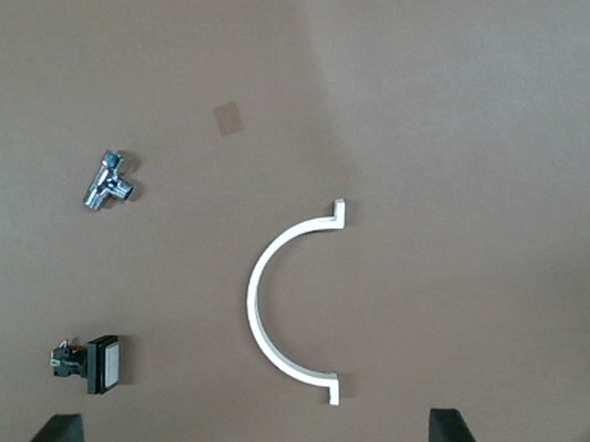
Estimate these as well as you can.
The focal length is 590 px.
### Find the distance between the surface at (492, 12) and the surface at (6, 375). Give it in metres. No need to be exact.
0.61 m

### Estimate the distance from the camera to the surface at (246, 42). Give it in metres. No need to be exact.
0.58 m

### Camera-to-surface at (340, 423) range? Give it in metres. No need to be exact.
0.59 m

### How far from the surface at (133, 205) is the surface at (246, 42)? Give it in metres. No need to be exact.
0.20 m

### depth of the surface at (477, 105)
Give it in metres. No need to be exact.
0.58 m

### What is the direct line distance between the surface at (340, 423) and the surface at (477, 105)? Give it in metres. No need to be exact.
0.35 m

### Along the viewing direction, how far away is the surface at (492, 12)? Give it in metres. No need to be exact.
0.57 m

